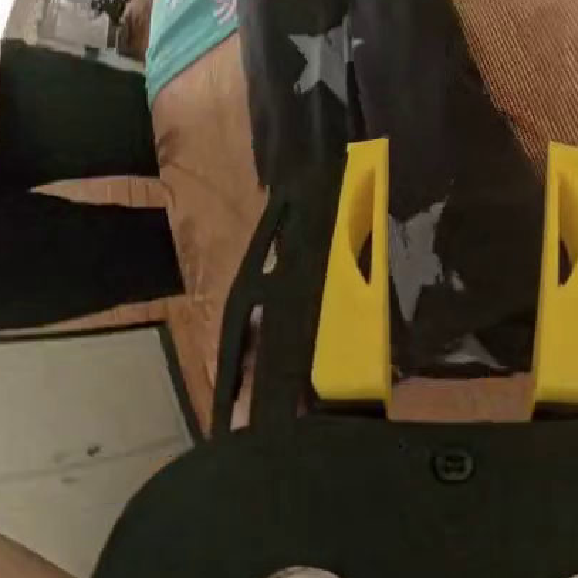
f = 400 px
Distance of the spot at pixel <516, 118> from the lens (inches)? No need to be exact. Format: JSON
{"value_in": 7}
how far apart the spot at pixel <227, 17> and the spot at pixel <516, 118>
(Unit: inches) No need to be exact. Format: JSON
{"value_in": 13}
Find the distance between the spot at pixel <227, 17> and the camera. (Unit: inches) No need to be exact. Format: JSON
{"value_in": 15}
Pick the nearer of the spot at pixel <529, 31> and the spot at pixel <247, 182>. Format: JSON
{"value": "spot at pixel <529, 31>"}
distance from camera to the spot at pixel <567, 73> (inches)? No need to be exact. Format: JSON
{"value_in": 6}
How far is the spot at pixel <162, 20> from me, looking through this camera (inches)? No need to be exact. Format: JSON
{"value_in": 19}
